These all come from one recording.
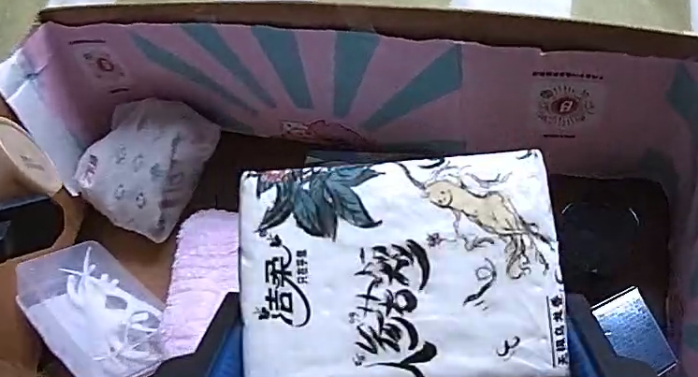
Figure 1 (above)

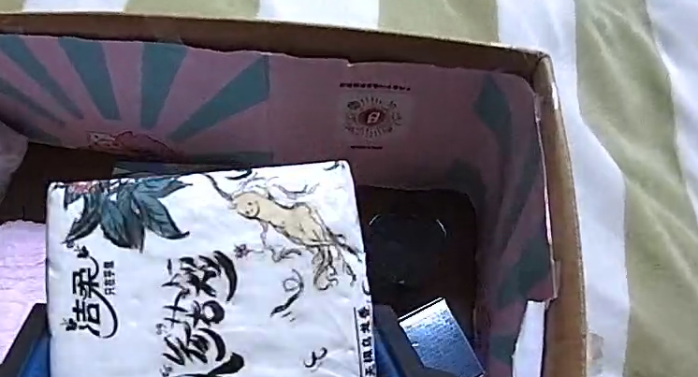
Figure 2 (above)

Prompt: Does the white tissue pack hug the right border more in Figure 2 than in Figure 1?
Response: No

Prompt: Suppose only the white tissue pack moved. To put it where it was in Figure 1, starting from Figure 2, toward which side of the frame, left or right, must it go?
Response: Right

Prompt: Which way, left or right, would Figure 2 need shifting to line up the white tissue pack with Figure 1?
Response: Right

